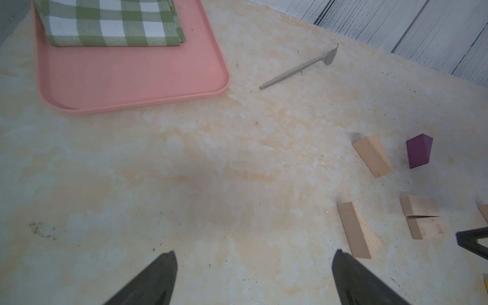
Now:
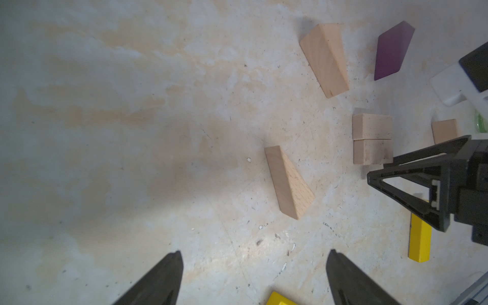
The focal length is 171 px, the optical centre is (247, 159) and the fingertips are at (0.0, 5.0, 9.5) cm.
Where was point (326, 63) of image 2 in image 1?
[373, 156]
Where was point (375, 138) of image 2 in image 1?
[425, 215]
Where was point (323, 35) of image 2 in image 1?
[370, 142]
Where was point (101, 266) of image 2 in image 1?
[243, 264]
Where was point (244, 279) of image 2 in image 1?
out of view
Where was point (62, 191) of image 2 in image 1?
[233, 211]
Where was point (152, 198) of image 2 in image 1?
[273, 225]
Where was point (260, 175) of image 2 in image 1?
[335, 224]
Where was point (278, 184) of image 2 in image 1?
[350, 231]
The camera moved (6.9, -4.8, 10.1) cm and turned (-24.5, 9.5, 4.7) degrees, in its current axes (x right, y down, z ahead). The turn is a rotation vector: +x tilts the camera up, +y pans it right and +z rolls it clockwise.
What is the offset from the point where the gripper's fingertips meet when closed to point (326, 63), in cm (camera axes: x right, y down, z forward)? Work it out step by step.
In image 1: (373, 156)
Lens distortion: small, but non-square pixels can throw off triangulation
Depth by eye: about 17.0 cm
Right of the camera: about 7.8 cm
Down from the camera: about -9.0 cm
Offset = (right, down, depth) - fingertips = (7.8, -9.0, 17.0) - (0.0, 5.0, 9.5) = (7.8, -14.0, 7.5) cm
Is that point where the fingertips would close? no
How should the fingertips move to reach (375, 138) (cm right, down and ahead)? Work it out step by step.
In image 1: (425, 215)
Lens distortion: small, but non-square pixels can throw off triangulation
Depth by eye: about 20.8 cm
Right of the camera: about 15.5 cm
Down from the camera: about -2.4 cm
Offset = (right, down, depth) - fingertips = (15.5, -2.4, 20.8) - (0.0, 5.0, 9.5) = (15.5, -7.4, 11.3) cm
Is that point where the fingertips would close? no
